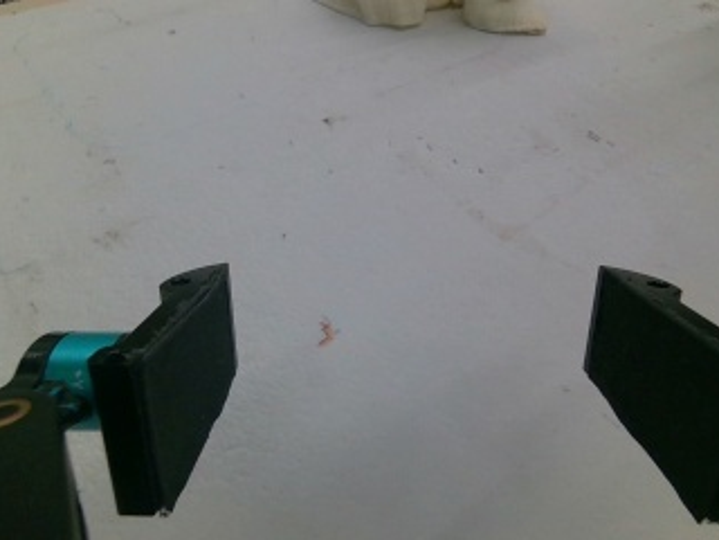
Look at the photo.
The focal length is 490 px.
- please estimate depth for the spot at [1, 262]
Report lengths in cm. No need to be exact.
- 20 cm
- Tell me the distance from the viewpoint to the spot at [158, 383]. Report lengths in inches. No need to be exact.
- 3 in
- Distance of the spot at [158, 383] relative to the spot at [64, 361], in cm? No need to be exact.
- 2 cm
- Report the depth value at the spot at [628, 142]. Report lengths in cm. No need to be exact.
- 26 cm
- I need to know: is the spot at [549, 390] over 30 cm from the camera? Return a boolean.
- false
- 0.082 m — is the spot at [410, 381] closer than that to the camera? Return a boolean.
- false
